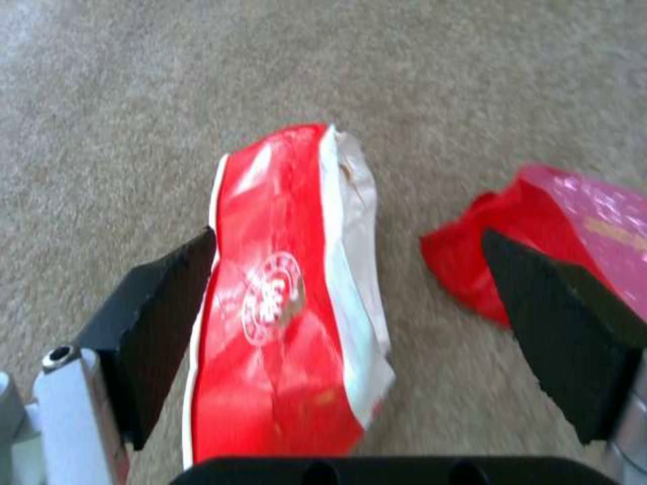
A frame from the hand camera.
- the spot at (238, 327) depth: 152mm
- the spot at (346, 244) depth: 147mm
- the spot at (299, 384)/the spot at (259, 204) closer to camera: The spot at (299, 384)
